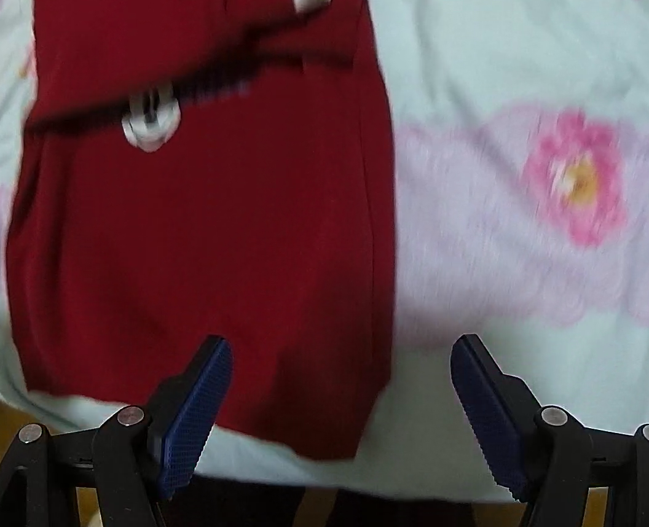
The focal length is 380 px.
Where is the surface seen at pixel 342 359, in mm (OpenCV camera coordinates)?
(9, 50, 192)

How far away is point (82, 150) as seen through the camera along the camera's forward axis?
0.862 ft

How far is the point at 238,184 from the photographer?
22.8 centimetres

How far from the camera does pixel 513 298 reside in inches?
7.40

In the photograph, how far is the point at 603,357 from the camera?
0.17 metres

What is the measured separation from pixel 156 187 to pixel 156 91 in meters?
0.08

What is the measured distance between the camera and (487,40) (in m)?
0.19

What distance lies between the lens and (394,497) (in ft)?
0.67

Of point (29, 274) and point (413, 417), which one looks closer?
point (413, 417)

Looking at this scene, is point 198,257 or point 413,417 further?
point 198,257

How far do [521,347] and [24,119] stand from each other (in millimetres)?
427

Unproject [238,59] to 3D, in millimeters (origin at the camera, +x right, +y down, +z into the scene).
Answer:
(-58, -133, 218)

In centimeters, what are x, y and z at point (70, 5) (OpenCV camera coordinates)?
(-23.4, -22.5, 22.3)

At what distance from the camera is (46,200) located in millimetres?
258

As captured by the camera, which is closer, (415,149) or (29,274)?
(415,149)

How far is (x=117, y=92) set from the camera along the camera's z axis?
21.7cm

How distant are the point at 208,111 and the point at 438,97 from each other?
151 mm

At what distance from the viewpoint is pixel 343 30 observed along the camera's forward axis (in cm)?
19.8

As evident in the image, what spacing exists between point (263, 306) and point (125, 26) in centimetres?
22.4

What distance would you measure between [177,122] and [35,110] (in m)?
0.15

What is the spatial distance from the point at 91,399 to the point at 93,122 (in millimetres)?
223
